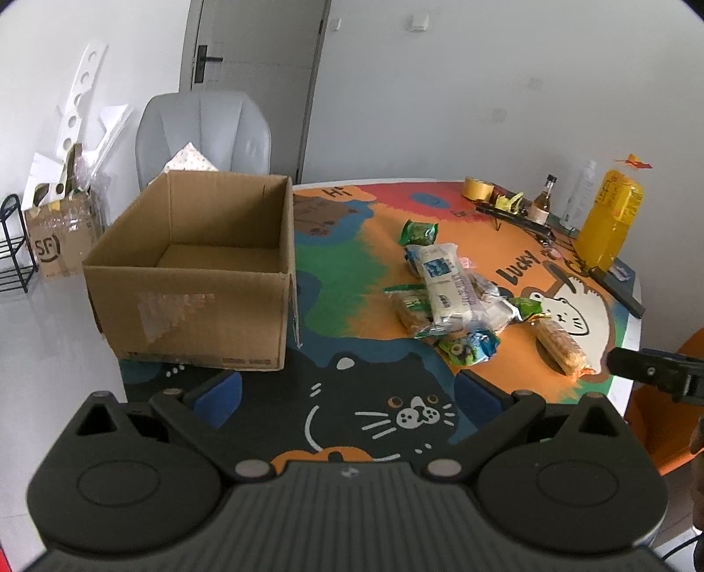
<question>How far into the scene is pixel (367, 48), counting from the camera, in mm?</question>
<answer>I'd estimate 1382 mm.</answer>
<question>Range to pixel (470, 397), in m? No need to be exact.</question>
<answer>I'd estimate 0.12 m.</answer>
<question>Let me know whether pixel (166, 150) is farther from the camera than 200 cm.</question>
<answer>No</answer>
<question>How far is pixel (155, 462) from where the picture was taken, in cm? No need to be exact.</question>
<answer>Roughly 5 cm from the viewpoint.</answer>
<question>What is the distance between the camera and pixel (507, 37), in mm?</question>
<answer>About 829 mm from the camera.</answer>
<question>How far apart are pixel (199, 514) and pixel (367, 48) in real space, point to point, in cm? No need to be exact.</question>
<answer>Somewhere around 190 cm.</answer>
